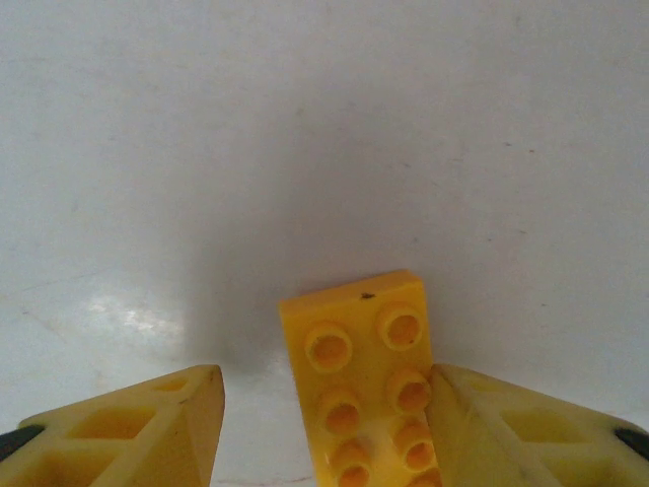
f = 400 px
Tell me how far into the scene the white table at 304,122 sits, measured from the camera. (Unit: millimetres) About 86 mm.
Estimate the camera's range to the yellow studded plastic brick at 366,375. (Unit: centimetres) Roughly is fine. About 9 cm.
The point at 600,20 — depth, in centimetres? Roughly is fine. About 8 cm.
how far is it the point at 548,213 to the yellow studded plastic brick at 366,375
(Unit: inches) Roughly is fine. About 2 in.
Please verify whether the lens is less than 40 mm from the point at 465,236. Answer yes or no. No.
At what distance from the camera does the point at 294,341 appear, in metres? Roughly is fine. About 0.09 m.
